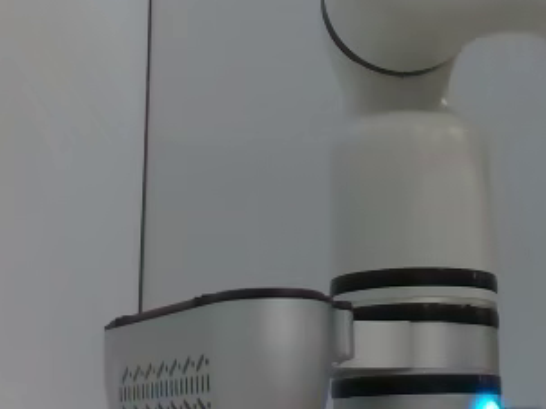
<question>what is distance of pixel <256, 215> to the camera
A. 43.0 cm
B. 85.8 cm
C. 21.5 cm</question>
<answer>B</answer>
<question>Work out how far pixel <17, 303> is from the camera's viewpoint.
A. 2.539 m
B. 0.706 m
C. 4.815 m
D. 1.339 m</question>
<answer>B</answer>
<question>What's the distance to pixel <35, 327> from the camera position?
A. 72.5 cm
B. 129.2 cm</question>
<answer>A</answer>
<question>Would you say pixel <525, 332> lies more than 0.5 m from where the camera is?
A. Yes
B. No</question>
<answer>A</answer>
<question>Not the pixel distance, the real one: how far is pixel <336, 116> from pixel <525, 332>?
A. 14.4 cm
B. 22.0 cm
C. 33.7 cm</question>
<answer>B</answer>
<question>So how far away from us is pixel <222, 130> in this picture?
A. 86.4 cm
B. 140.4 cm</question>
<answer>A</answer>
